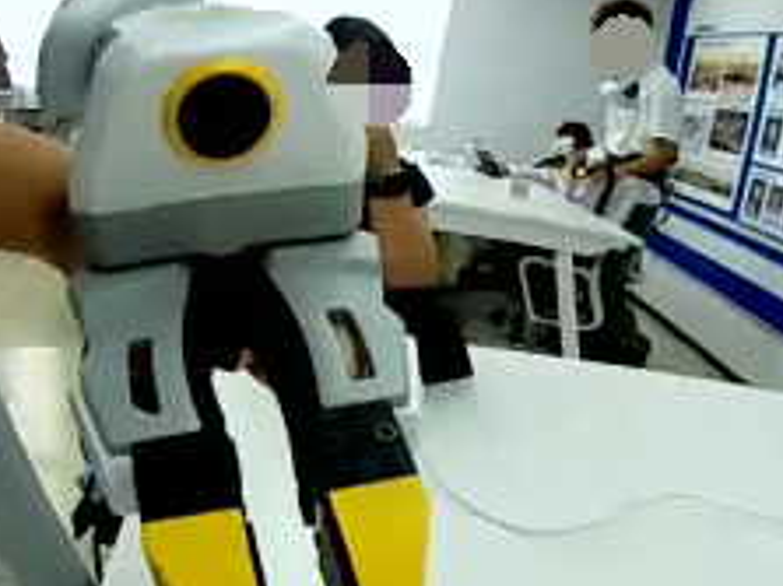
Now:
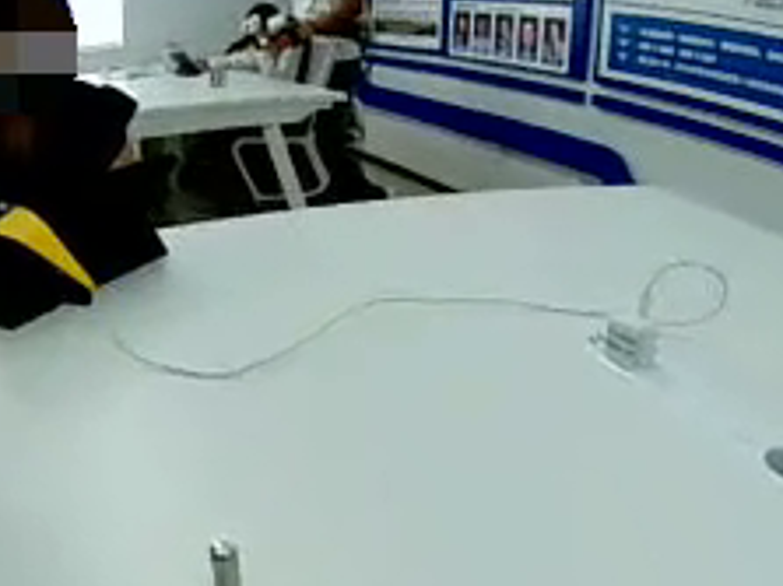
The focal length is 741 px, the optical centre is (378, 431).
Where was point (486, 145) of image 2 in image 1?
[757, 322]
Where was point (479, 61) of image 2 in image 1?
[766, 234]
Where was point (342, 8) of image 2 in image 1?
[657, 155]
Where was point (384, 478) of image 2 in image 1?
out of view
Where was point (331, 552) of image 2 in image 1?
out of view
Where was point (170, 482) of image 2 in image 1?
out of view
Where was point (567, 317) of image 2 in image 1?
out of view
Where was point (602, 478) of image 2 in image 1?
out of view
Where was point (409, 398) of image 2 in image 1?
out of view
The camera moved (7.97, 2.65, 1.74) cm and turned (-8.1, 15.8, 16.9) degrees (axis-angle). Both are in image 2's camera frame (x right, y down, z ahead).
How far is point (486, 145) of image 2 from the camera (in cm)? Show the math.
In image 1: (757, 322)
Lens distortion: too large to triangulate
Depth ≈ 354.3 cm
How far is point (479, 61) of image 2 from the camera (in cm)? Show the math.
In image 1: (766, 234)
Lens distortion: too large to triangulate
Depth ≈ 338.2 cm
